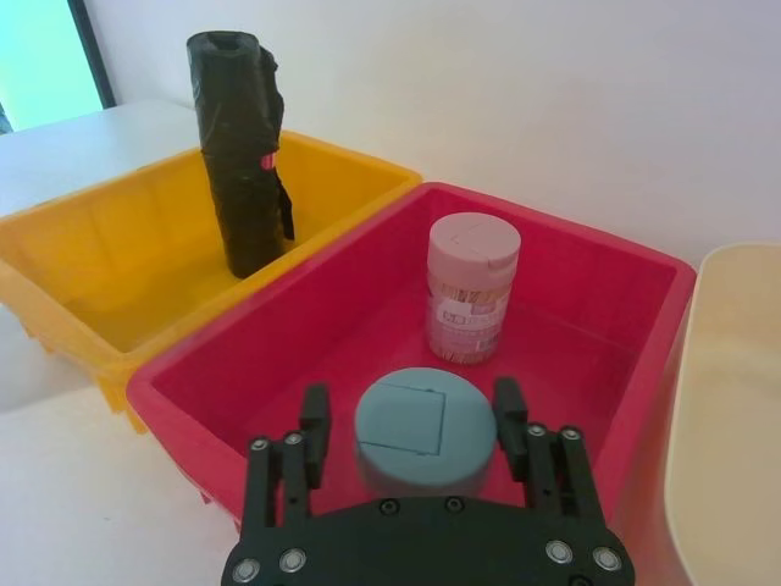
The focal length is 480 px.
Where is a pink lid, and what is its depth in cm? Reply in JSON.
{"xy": [474, 247], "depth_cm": 25.3}
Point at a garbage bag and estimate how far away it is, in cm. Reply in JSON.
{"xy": [238, 147], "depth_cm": 29.5}
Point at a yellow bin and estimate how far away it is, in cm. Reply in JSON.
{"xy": [110, 256], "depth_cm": 34.5}
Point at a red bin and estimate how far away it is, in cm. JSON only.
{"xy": [574, 342], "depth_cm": 30.9}
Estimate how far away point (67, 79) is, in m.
0.842
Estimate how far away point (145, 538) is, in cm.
21.6
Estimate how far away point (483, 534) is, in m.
0.102
